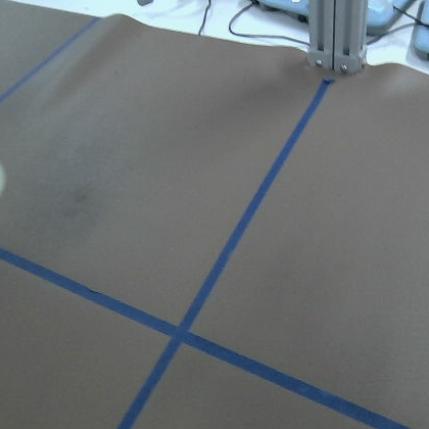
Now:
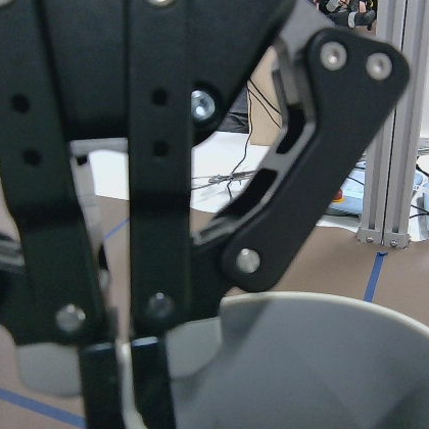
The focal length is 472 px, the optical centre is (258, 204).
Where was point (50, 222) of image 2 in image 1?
out of view
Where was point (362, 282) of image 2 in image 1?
[294, 117]
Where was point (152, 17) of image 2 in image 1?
out of view
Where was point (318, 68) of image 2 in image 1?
out of view
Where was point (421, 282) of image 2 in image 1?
[360, 116]
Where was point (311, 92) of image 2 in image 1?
out of view
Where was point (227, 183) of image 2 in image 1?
out of view
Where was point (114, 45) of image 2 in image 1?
out of view
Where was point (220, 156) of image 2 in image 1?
out of view
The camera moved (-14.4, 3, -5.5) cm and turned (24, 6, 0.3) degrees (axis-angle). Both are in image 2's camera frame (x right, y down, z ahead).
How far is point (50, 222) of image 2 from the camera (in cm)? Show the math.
In image 1: out of view, so can't triangulate
Estimated depth ≈ 8.6 cm
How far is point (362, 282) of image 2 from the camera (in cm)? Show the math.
In image 1: (294, 117)
Lens distortion: small
Corrected for the turn = (294, 117) rotated by (-24, -6, -0.3) degrees = (244, 318)
Shift in x = 244 - 362 = -118 px
Pixels from centre = 244 - 258 = -14 px
Depth = (focal length * move right - pixels from centre * move ahead) / shift = (472 * (-14.4) - (-14) * (-5.5)) / (-118) = (-6796.8 - 77) / (-118) = -6873.8 / (-118) = 58.3 cm
